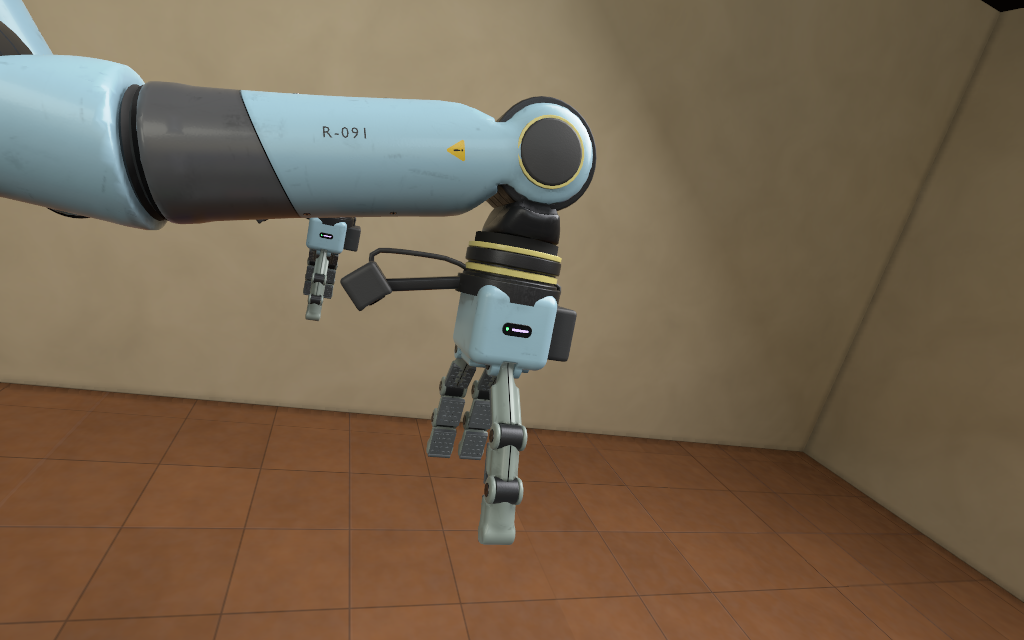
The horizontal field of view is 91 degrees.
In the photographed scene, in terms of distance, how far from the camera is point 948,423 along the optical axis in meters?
2.537

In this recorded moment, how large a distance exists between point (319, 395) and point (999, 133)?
11.534 ft

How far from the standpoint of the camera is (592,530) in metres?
1.902

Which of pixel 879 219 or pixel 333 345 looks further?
pixel 879 219

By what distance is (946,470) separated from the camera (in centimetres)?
251.5

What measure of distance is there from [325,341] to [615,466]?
1.450 m

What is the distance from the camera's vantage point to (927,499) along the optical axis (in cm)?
257.1

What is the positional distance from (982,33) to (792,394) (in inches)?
82.97

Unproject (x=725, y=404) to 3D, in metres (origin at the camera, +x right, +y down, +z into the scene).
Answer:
(1.229, 0.486, 2.917)

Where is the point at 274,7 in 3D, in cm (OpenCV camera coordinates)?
(-80.7, -106.2, 172.2)

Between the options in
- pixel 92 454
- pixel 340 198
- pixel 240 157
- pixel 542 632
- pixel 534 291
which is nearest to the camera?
pixel 240 157

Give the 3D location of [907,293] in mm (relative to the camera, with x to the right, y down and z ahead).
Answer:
(2193, -147, 2810)

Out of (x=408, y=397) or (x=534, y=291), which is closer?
(x=534, y=291)

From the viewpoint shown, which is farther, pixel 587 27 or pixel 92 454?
pixel 587 27

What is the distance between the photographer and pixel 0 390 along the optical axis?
1.802 metres

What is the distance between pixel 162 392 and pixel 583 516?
1732mm

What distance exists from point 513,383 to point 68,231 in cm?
213.4

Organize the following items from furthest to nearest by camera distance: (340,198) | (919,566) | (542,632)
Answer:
(919,566) > (542,632) > (340,198)

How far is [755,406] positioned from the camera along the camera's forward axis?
9.817 ft

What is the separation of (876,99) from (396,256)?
8.219 ft

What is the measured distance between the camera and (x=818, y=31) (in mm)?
2339

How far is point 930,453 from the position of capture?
259.0 centimetres

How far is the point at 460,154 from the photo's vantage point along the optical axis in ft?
0.938
